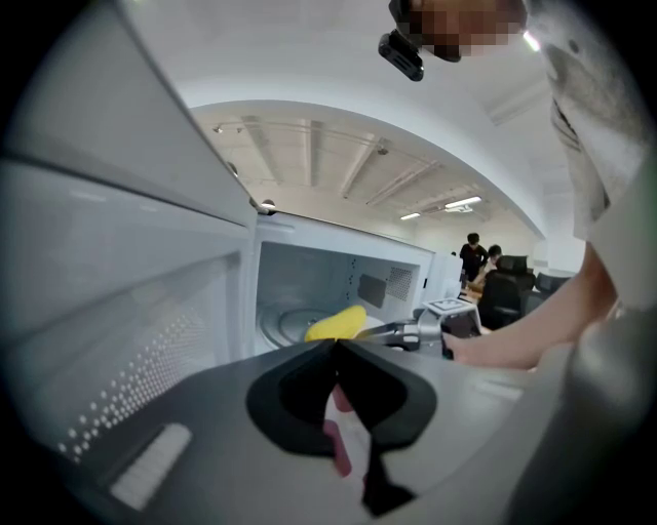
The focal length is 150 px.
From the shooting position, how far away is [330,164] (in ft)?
12.00

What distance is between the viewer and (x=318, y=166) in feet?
12.50

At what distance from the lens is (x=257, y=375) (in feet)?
0.17

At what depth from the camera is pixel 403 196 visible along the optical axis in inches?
170.09

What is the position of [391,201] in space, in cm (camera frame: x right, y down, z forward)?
(206.9, -209.0, 488.4)

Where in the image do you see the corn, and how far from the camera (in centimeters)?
(337, 323), 23.8 centimeters

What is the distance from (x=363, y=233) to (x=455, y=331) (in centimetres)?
18.8

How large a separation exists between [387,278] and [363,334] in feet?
0.53

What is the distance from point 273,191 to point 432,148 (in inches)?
185.35

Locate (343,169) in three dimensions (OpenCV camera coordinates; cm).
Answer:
(33.6, -250.5, 379.3)

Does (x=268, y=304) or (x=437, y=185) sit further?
(x=437, y=185)

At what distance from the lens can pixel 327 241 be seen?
0.590 feet

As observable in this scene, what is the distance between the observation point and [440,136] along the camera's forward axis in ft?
3.47

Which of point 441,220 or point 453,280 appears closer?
point 453,280

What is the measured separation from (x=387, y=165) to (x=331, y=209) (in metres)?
2.32

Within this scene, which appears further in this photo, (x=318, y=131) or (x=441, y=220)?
(x=441, y=220)

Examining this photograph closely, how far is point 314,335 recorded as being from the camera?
0.691 ft

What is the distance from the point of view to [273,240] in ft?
0.50
